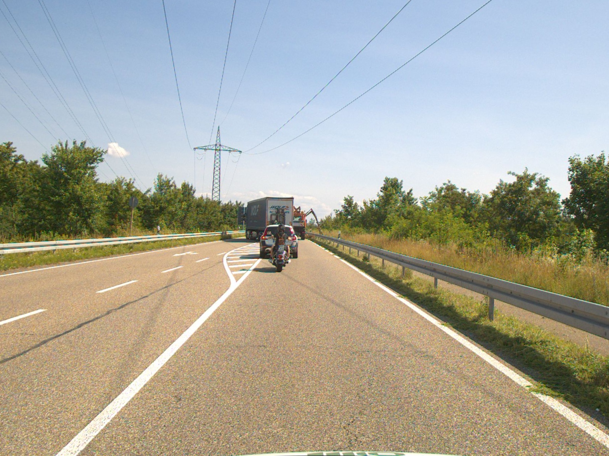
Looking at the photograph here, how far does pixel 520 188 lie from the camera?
130ft

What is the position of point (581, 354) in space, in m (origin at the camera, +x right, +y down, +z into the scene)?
(3.15, 1.38, 6.90)

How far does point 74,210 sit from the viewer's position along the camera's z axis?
120 feet

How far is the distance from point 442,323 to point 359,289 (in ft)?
18.0

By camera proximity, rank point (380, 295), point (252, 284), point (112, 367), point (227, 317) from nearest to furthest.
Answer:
point (112, 367)
point (227, 317)
point (380, 295)
point (252, 284)

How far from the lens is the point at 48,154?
3820 centimetres

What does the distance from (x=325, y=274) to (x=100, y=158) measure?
76.4 feet

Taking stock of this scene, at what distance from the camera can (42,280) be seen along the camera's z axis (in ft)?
52.9

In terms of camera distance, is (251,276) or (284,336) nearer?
(284,336)

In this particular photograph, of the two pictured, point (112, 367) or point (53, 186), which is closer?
point (112, 367)

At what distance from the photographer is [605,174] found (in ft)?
91.0

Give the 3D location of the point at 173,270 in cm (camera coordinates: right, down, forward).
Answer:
(-424, 132, 2002)

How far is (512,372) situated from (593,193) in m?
28.2

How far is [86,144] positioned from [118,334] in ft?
108

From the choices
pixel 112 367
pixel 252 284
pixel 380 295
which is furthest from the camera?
pixel 252 284

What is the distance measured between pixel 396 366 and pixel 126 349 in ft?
10.6

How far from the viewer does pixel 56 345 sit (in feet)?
25.3

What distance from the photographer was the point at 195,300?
12497mm

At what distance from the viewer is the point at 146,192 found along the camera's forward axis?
196ft

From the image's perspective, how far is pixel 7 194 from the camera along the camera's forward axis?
32665 mm

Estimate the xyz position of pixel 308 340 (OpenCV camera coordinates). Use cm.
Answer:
(5, 144, 822)

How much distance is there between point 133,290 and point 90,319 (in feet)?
14.2

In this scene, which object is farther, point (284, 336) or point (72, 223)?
point (72, 223)
